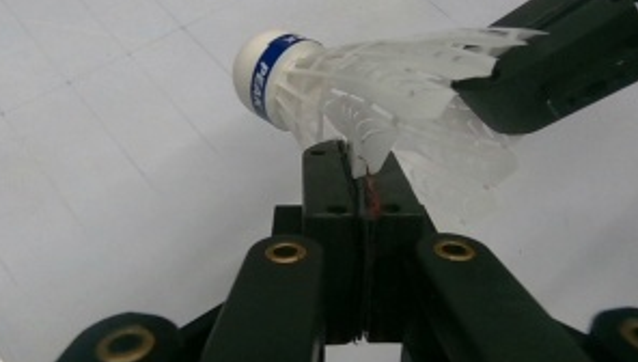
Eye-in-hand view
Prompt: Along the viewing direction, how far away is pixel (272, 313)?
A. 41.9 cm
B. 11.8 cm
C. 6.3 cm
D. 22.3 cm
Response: C

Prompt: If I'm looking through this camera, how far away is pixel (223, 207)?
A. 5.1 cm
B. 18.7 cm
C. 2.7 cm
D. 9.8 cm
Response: B

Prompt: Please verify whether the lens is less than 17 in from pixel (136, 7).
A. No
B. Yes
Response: B

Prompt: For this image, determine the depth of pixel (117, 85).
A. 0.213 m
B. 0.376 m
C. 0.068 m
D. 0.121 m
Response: A

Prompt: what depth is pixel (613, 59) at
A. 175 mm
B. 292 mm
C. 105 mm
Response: C

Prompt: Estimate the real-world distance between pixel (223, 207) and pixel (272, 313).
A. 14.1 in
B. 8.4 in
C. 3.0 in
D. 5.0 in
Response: D

